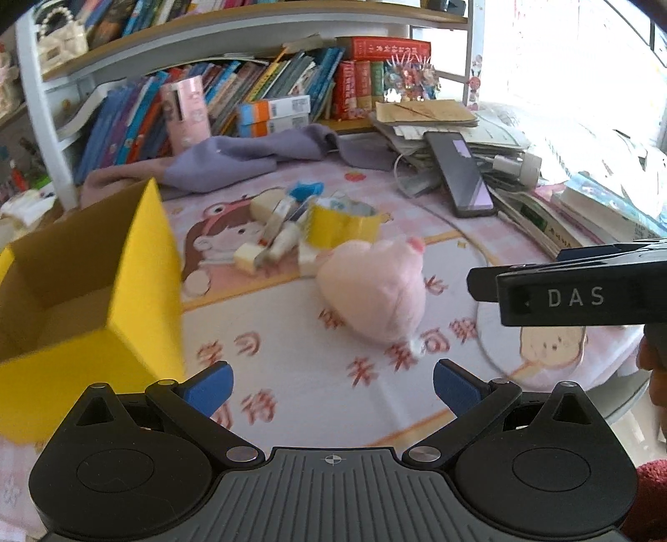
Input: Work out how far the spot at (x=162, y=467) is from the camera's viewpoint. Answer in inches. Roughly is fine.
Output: 2 in, roughly.
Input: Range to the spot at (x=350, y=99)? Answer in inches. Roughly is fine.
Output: I'd say 26 in.
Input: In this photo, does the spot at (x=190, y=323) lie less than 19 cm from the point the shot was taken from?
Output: nope
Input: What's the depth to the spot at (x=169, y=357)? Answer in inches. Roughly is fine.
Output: 9 in or so.
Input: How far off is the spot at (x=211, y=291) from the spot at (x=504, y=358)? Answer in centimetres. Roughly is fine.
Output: 30 cm
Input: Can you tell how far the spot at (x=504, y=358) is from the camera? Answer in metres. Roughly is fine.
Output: It's roughly 0.25 m from the lens.
